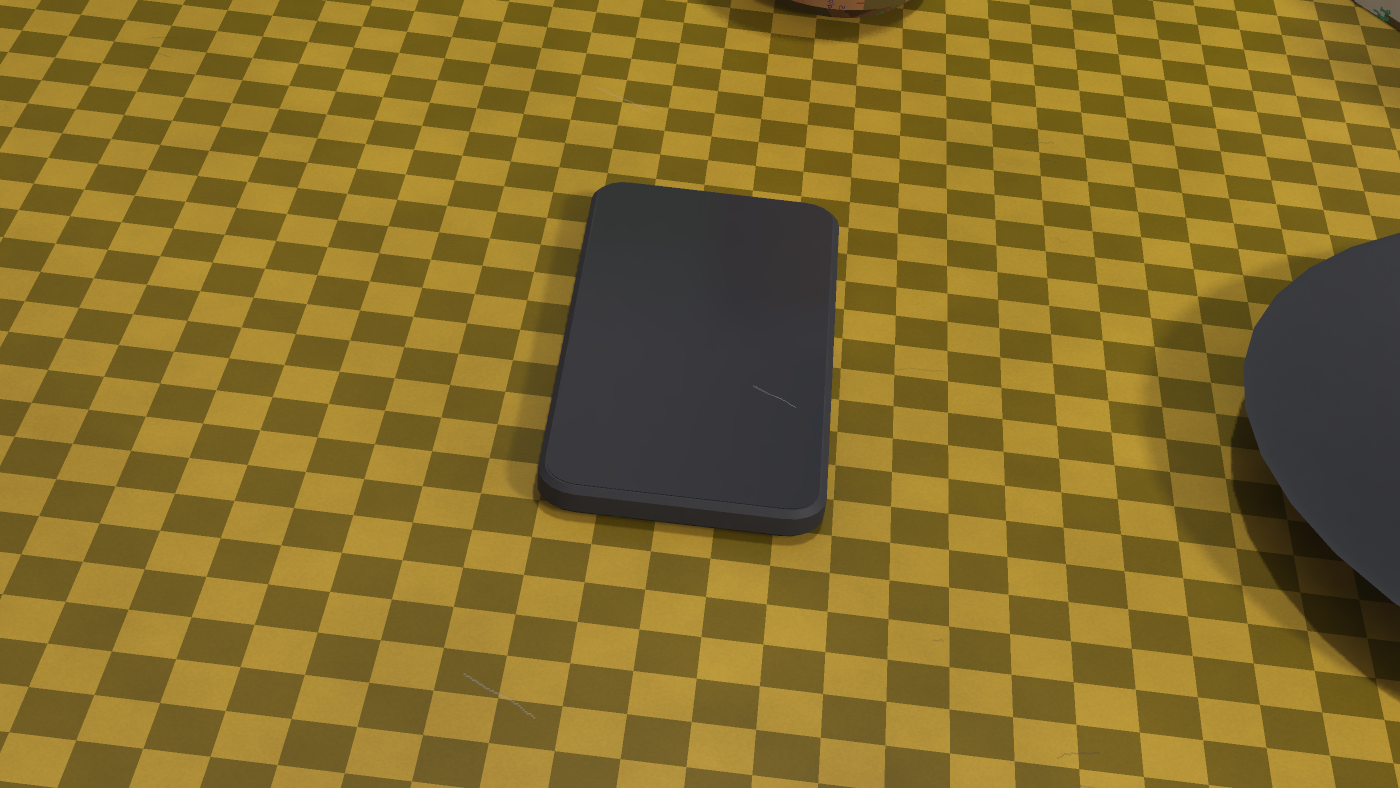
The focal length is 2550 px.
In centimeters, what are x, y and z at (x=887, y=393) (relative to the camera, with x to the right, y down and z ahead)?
(4.9, 0.0, 67.2)

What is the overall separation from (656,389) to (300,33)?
0.221 meters

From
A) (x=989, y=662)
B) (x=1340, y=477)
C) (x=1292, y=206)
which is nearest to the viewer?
(x=989, y=662)

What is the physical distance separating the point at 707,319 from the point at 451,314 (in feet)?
0.226

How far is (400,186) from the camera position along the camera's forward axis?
73.3 centimetres

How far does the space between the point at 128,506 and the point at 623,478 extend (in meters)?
0.118

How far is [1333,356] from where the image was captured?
2.236 ft

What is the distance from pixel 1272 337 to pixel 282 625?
0.898 feet

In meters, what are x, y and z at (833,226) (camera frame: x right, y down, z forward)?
(0.038, -0.047, 0.722)

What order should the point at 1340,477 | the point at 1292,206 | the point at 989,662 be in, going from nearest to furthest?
the point at 989,662 < the point at 1340,477 < the point at 1292,206

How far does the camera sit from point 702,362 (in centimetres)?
66.1

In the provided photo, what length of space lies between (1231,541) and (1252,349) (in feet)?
0.199

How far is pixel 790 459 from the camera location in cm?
63.1

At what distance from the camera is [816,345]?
67.3cm

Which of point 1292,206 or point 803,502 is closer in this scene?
point 803,502

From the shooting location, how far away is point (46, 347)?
0.654 meters

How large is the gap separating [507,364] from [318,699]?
0.136 metres

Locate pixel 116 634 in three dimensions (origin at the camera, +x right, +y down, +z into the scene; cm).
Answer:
(-13.0, 5.4, 56.9)

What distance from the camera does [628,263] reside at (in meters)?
0.696

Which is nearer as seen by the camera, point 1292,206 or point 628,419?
point 628,419

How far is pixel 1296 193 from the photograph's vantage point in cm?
77.9

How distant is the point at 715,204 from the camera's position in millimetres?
726

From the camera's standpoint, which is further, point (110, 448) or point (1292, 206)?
point (1292, 206)
